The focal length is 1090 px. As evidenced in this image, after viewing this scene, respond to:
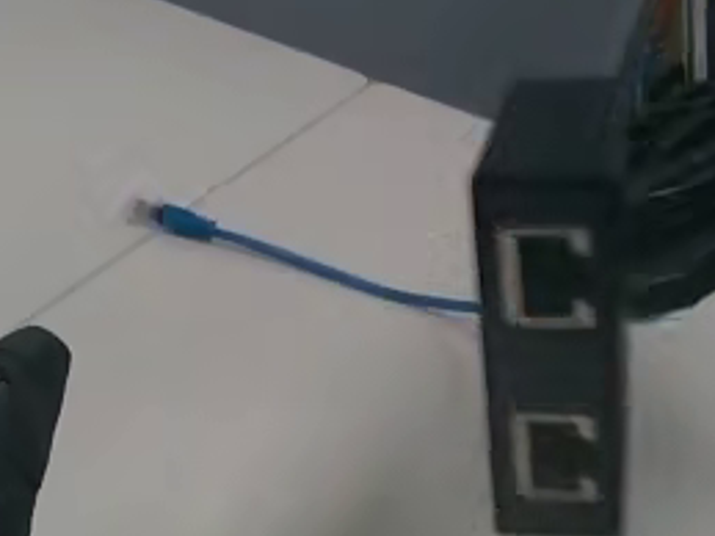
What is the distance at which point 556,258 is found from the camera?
17.3cm

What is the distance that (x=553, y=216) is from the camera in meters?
0.170

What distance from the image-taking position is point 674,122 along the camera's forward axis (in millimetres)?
214

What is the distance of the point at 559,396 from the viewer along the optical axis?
0.185 meters

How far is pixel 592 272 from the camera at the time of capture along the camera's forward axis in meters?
0.174
